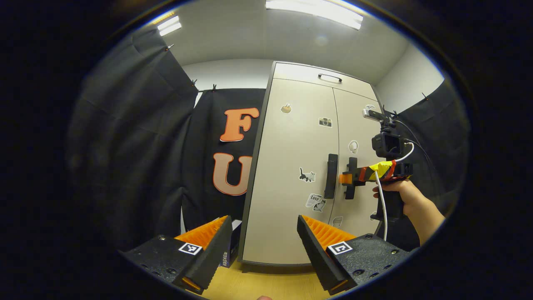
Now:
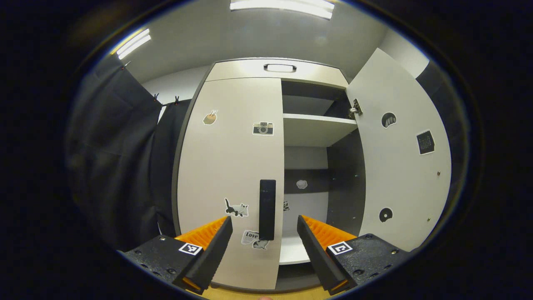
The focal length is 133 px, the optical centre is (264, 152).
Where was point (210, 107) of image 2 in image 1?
[284, 100]
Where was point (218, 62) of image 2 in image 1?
[278, 63]
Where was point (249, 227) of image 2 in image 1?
[314, 191]
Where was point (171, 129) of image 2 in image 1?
[208, 114]
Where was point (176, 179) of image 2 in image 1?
[257, 153]
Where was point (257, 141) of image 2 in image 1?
[322, 130]
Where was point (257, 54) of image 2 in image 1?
[289, 53]
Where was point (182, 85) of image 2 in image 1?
[215, 75]
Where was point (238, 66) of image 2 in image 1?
[298, 70]
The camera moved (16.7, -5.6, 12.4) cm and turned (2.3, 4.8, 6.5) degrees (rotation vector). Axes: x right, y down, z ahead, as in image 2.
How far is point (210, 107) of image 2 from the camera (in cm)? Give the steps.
Same point in image 1: (284, 100)
Lens distortion: too large to triangulate
Depth ≈ 34.1 cm
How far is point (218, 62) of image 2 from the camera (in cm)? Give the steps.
Same point in image 1: (278, 63)
Lens distortion: too large to triangulate
Depth ≈ 42.8 cm
